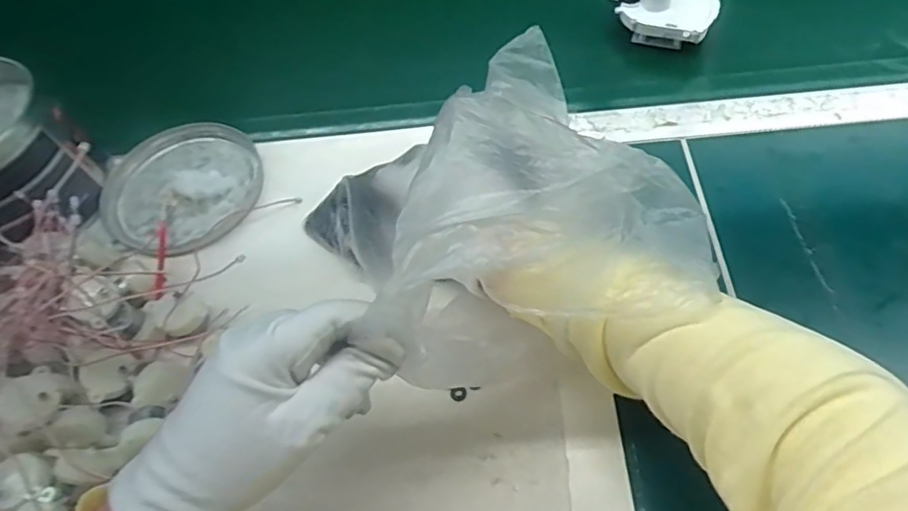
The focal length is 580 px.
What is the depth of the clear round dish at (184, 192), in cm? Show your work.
Opposite edges: (102, 189), (262, 189)
Actual size ≈ 13.9 cm
Size in the image = 262 − 102 = 160 px
Distance = focal length × actual size / size in the image = 580 × 13.9 / 160 = 50.4 cm
